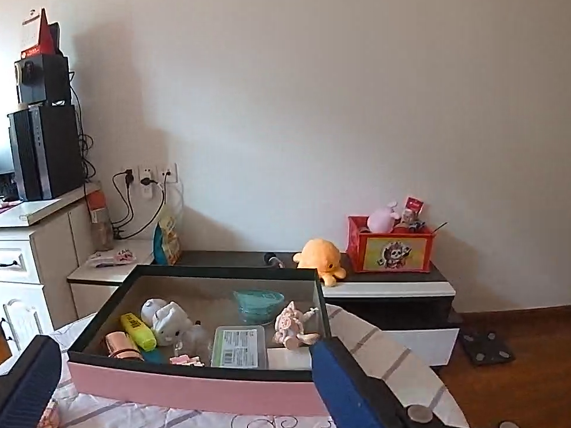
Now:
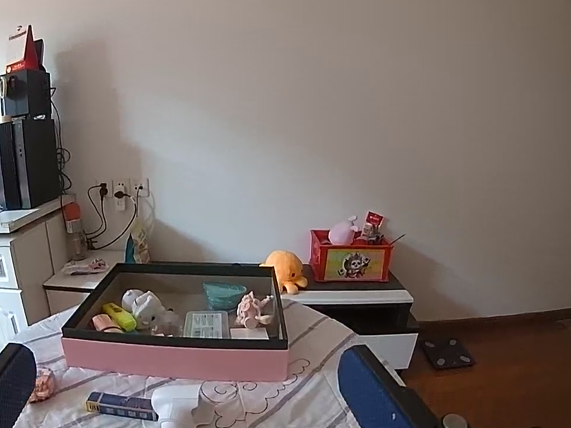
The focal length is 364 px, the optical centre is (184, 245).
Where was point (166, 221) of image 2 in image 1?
[196, 208]
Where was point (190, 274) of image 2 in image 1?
[220, 277]
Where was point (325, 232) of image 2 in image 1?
[364, 219]
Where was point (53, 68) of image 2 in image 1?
[72, 52]
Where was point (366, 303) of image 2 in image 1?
[406, 296]
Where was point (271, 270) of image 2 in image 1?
[313, 273]
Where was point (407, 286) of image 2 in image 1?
[448, 277]
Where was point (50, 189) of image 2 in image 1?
[72, 177]
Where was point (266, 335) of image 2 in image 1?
[310, 357]
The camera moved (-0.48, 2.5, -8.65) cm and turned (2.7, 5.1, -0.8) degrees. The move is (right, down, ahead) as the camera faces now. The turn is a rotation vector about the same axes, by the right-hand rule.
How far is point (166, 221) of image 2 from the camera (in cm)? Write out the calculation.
In image 1: (196, 208)
Lens distortion: small
Without the rotation = (196, 208) rotated by (-2.7, -5.1, 0.8) degrees = (164, 225)
Parallax in y = 225 − 221 = 4 px, too small to triangulate
Depth ≈ 166.0 cm
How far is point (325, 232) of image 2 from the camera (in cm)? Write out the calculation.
In image 1: (364, 219)
Lens distortion: too large to triangulate
Depth ≈ 153.6 cm
